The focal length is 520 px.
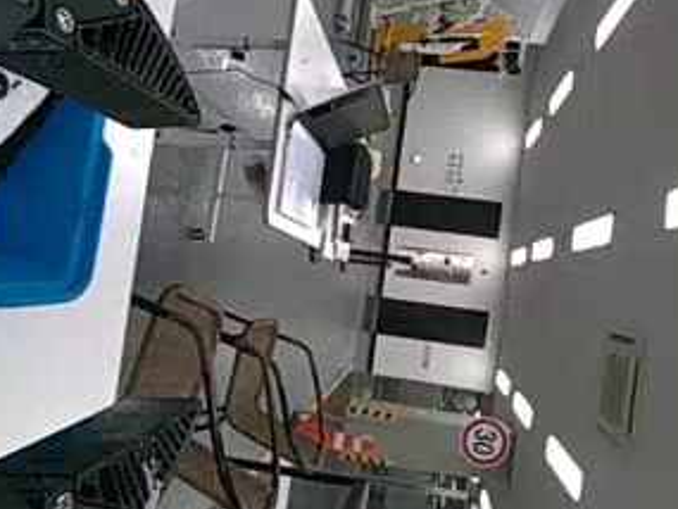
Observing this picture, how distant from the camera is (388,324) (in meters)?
9.906

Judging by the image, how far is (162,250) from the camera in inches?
86.50

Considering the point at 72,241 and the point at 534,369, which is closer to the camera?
the point at 72,241

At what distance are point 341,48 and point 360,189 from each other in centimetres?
346.8

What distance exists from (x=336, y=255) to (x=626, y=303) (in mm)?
3177

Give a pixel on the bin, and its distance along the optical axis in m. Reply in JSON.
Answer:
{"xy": [53, 231], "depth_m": 0.403}

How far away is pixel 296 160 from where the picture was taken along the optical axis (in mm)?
1333

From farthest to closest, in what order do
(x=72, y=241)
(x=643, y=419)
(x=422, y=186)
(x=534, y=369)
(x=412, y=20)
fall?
(x=422, y=186) → (x=534, y=369) → (x=412, y=20) → (x=643, y=419) → (x=72, y=241)

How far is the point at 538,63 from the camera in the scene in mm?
8498

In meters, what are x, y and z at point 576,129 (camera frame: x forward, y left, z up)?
(6.162, -2.950, 1.552)

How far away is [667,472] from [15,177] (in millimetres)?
3828

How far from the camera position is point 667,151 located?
3.690 m

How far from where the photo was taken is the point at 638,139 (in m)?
4.241

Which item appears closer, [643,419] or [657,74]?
[643,419]

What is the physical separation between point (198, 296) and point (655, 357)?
331.4 centimetres

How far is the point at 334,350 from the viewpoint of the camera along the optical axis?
6.687 meters

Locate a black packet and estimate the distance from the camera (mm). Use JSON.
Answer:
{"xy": [3, 112], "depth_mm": 347}

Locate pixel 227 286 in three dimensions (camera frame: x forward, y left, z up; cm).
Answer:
(294.2, 61.4, -18.0)

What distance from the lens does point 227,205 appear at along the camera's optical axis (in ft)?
9.242
